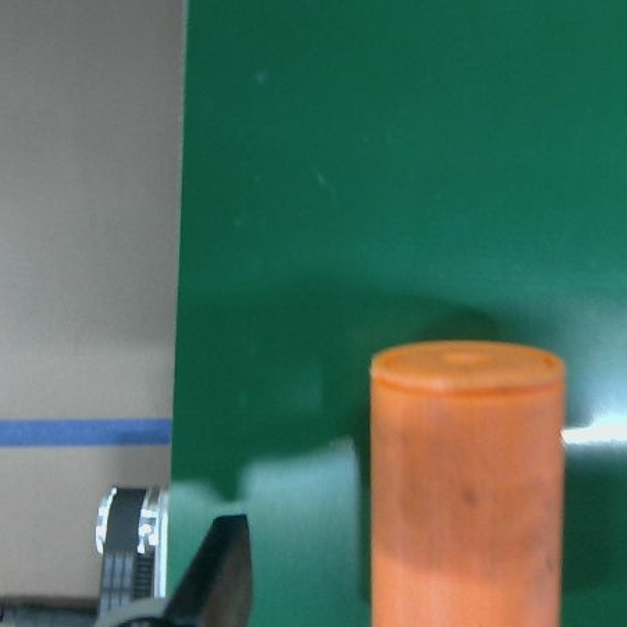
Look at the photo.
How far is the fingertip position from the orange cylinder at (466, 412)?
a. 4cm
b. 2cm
a
